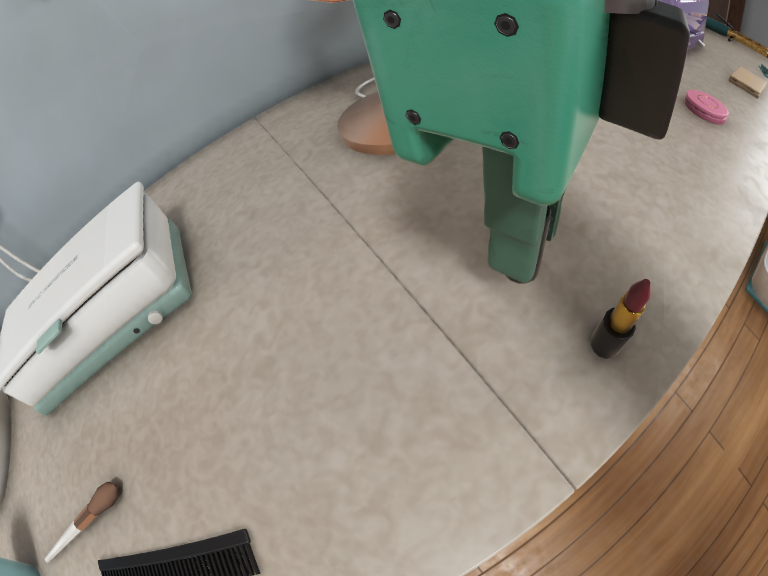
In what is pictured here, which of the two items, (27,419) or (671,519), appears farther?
(671,519)

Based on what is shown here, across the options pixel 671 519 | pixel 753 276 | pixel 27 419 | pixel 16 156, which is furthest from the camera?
pixel 753 276

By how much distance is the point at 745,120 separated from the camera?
0.892 feet

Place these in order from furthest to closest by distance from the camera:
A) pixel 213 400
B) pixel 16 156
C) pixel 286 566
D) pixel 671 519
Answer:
pixel 671 519, pixel 16 156, pixel 213 400, pixel 286 566

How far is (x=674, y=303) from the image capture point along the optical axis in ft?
0.618

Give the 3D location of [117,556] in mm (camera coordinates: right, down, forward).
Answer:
(-206, 208, 164)

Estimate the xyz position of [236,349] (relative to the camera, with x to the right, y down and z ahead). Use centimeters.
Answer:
(-11.0, 4.6, 24.8)

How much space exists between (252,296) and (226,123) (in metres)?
0.344

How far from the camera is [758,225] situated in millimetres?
195

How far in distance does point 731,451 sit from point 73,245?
1.507 m

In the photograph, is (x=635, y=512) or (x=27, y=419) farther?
(x=635, y=512)

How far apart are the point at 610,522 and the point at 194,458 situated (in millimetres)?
994

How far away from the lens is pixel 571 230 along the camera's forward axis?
0.790 feet

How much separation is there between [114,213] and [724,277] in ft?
1.722

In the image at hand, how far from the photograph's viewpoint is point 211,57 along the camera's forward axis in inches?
15.03

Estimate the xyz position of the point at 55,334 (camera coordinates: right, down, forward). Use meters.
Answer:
(-0.269, 0.038, 0.203)

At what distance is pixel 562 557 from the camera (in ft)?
2.130

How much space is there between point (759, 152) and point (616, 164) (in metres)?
0.253

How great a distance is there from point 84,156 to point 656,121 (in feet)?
1.951

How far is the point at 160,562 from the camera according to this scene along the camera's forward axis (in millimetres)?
159

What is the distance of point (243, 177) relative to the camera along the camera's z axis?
0.380m

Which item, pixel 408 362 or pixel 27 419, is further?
pixel 27 419

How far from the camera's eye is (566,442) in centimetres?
16.5
